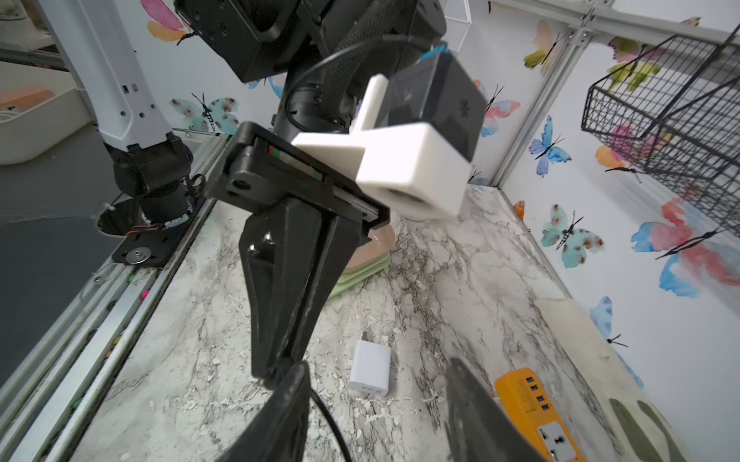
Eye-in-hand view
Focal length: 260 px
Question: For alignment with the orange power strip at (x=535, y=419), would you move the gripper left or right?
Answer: right

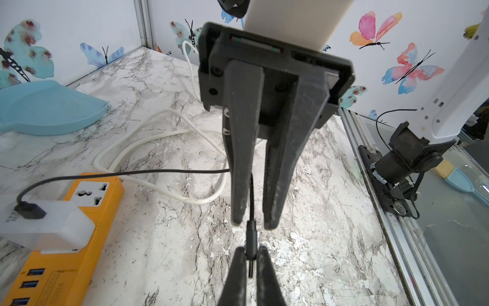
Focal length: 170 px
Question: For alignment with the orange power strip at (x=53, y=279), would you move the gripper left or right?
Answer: left

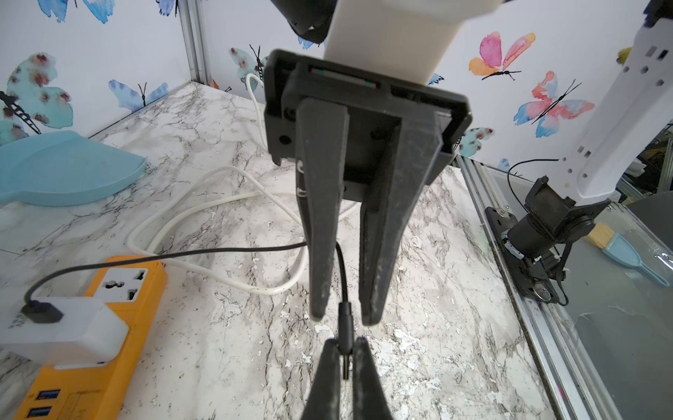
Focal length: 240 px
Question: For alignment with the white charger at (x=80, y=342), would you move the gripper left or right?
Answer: left

